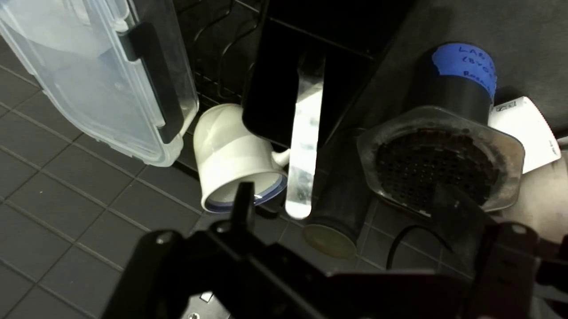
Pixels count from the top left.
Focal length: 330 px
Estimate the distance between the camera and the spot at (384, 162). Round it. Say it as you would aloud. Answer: Twenty-two centimetres.
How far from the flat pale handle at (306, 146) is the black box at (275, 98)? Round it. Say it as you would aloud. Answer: Four centimetres.
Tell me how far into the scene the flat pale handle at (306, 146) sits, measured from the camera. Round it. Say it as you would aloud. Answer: Twenty centimetres.
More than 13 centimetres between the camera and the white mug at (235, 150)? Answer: Yep.
